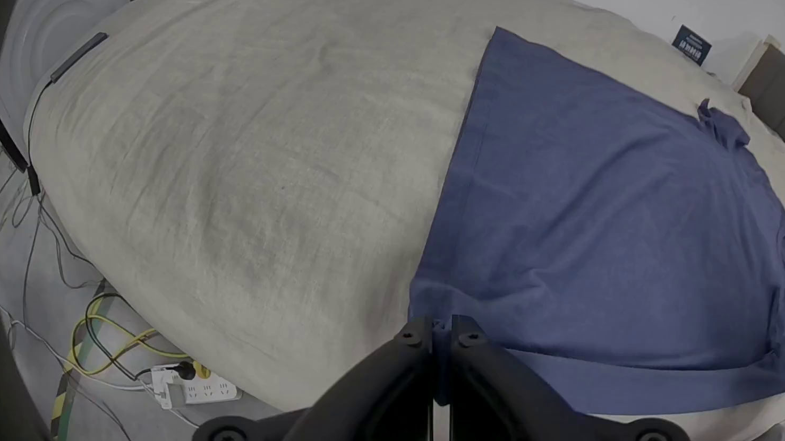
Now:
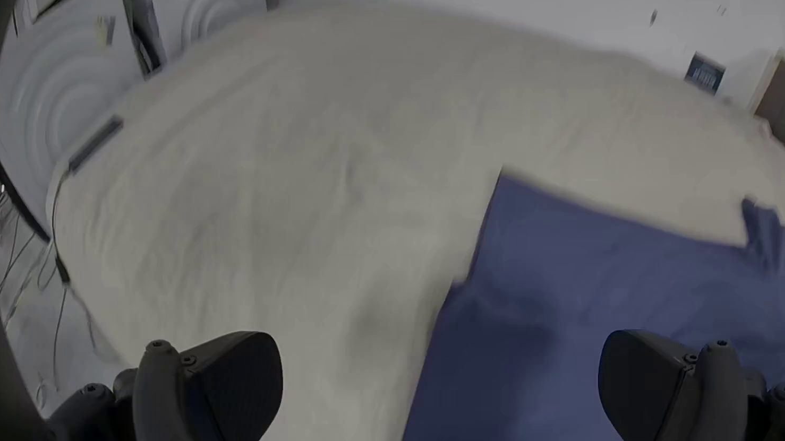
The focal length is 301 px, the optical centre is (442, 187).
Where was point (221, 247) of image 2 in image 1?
[188, 109]
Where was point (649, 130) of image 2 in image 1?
[626, 67]
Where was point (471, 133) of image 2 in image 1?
[447, 34]
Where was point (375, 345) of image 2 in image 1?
[326, 186]
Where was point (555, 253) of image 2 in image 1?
[523, 131]
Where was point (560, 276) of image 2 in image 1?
[527, 150]
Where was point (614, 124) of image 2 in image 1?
[591, 55]
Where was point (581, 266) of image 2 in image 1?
[549, 146]
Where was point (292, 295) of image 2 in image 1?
[249, 142]
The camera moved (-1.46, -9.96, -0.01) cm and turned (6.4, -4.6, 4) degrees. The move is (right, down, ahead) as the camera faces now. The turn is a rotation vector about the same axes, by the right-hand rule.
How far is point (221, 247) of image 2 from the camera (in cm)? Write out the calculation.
In image 1: (188, 109)
Lens distortion: too large to triangulate
Estimated depth ≈ 25.9 cm
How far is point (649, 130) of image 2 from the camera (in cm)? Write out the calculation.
In image 1: (626, 67)
Lens distortion: too large to triangulate
Estimated depth ≈ 49.9 cm
